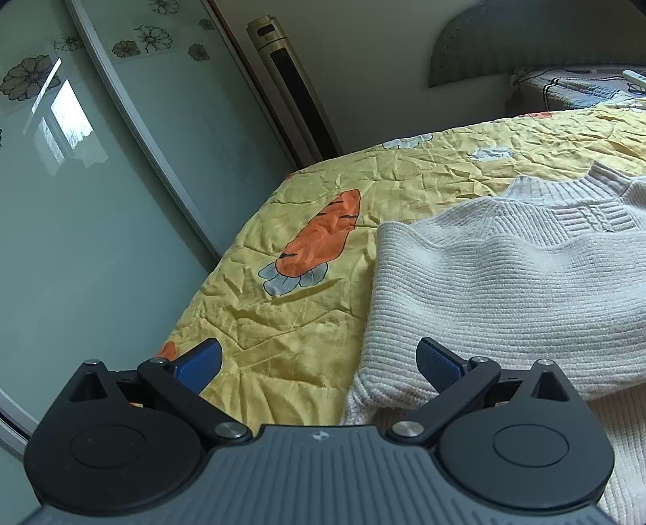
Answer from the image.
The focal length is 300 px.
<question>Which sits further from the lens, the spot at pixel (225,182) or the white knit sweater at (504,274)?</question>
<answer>Looks like the spot at pixel (225,182).</answer>
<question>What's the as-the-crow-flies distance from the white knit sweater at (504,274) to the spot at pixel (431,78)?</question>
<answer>Just about 124.9 centimeters.</answer>
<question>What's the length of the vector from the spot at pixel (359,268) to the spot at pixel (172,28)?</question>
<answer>Just about 116.9 centimeters.</answer>
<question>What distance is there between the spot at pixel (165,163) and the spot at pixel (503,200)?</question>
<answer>I'd say 79.0 centimeters.</answer>
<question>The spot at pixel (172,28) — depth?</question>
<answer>Approximately 75.9 centimeters.</answer>
